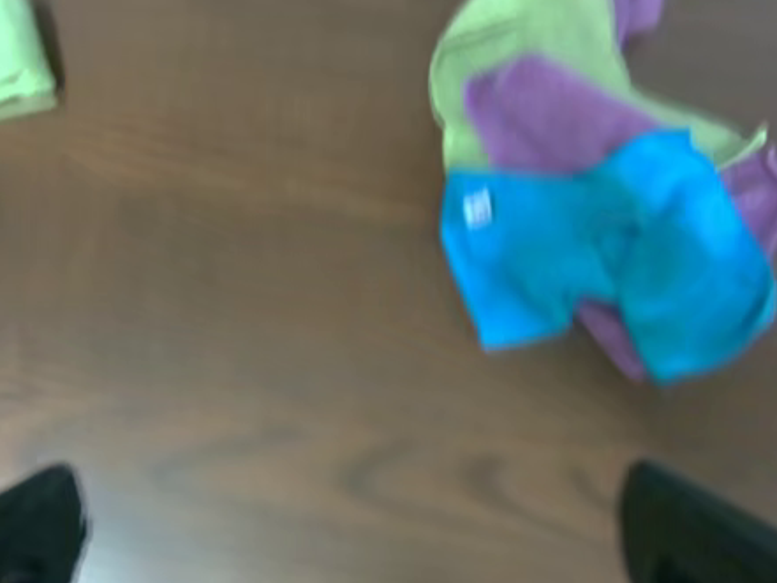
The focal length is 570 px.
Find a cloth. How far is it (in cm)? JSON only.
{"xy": [622, 233], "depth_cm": 46.2}
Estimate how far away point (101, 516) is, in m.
0.398
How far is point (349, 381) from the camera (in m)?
0.440
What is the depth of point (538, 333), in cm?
45.5
